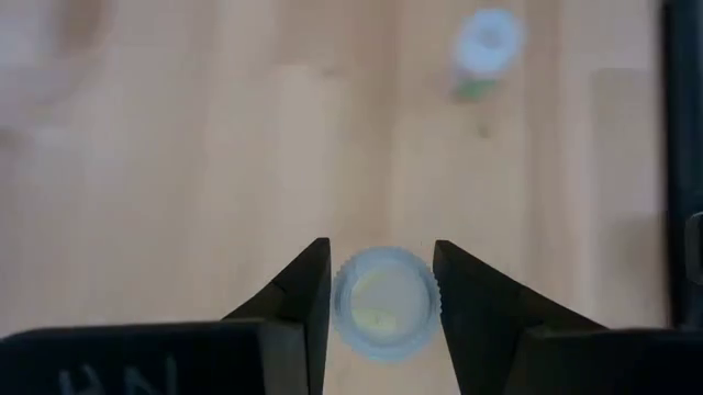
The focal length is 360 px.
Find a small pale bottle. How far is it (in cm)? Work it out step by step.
Location: (382, 302)
Edge pixels: (387, 247), (387, 360)
Span in the image = 360 − 247 = 113 px
Physical span ≈ 3.2 cm
Depth = focal length × physical span ÷ span in the image = 360 × 3.2 ÷ 113 = 10.2 cm
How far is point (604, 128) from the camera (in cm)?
25.7
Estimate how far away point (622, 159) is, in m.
0.254
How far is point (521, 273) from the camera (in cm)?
24.5
